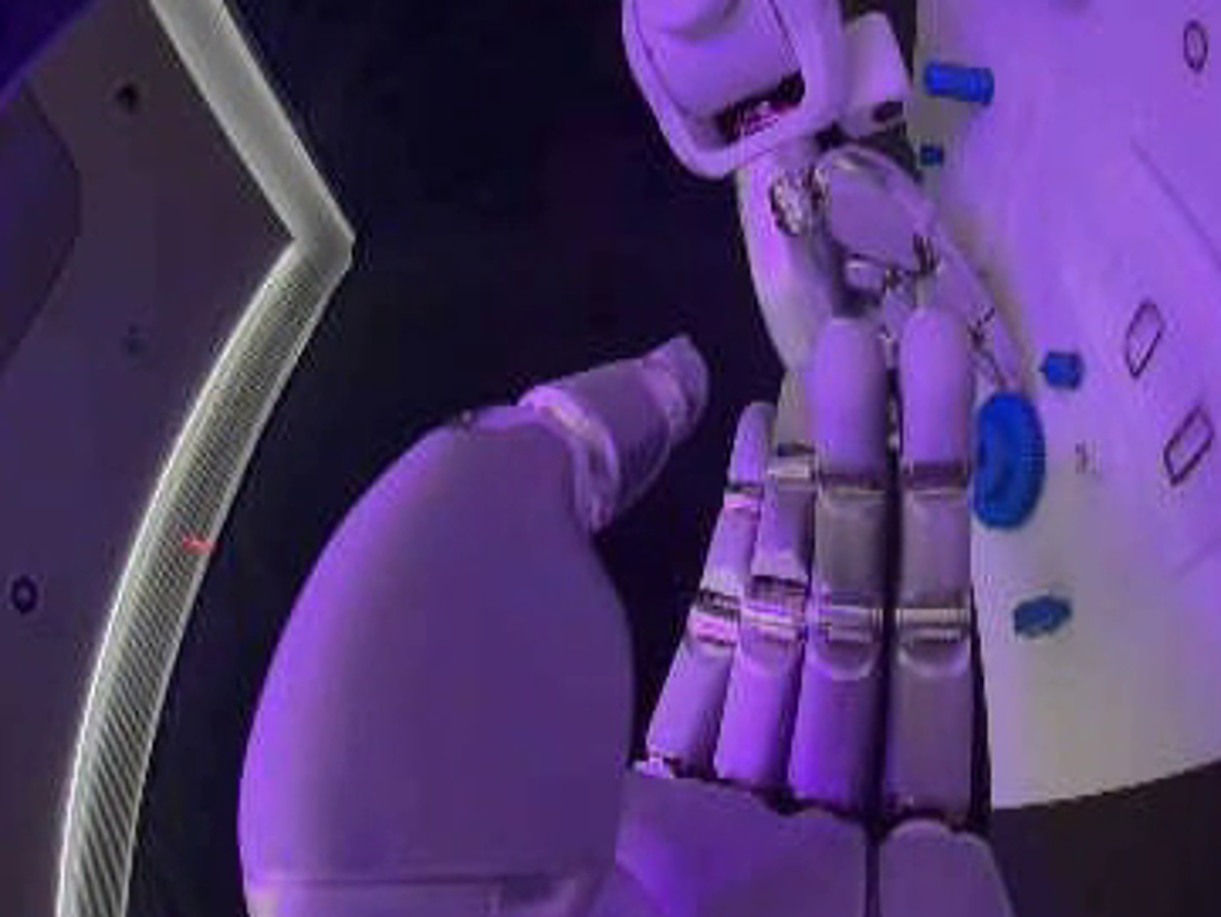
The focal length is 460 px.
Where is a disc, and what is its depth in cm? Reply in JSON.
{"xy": [1009, 461], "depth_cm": 19.6}
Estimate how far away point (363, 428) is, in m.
0.981
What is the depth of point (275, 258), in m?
1.114
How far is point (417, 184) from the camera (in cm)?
115.3
